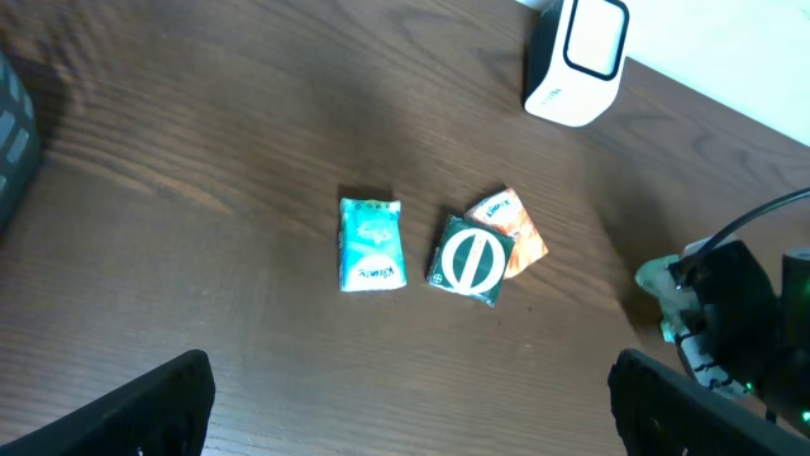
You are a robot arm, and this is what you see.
Question: If I exchange the positions of the white barcode scanner and the teal packet located at x=370, y=245, which way does the white barcode scanner travel in this photo, left or right?
Answer: left

Question: If the teal packet located at x=370, y=245 is pushed straight away from the white barcode scanner, which way does the teal packet located at x=370, y=245 slide in the image, right or left?
Answer: left

